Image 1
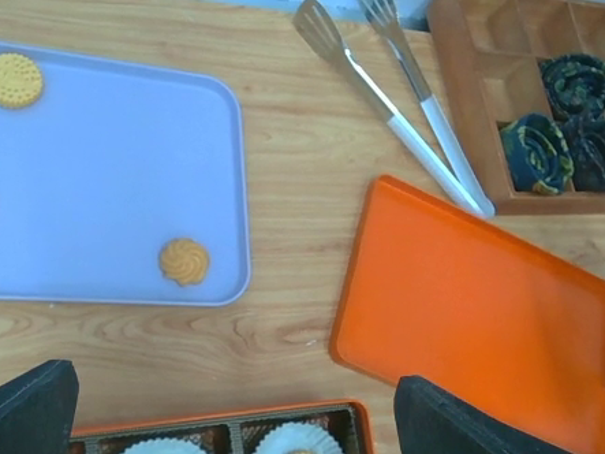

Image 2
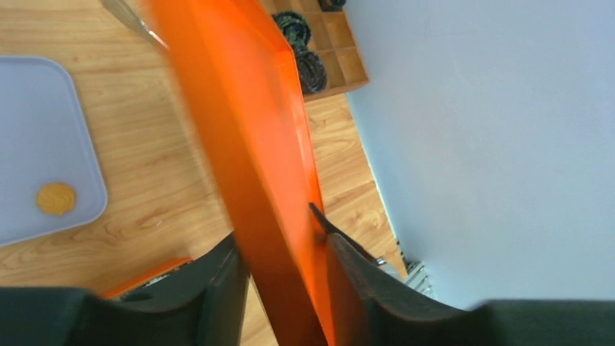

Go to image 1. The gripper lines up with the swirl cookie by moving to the left.
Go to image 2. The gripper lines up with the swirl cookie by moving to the left.
